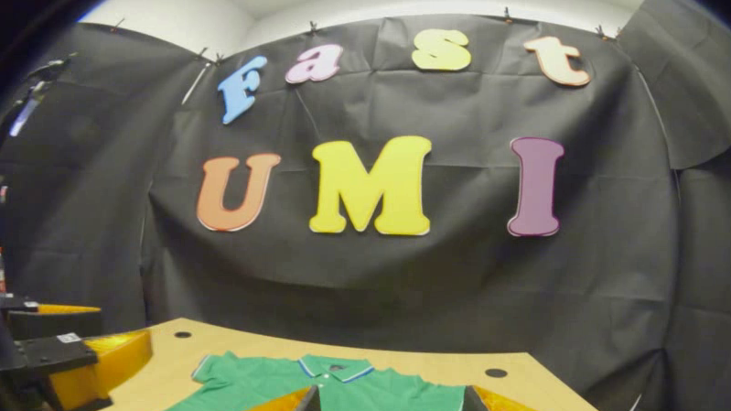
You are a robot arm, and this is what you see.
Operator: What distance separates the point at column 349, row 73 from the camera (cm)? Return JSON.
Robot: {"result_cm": 94.0}
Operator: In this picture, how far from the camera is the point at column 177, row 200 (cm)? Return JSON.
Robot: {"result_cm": 95.0}
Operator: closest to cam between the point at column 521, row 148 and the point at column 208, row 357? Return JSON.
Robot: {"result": "point at column 208, row 357"}
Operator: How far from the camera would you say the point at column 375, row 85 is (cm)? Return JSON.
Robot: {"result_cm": 90.2}
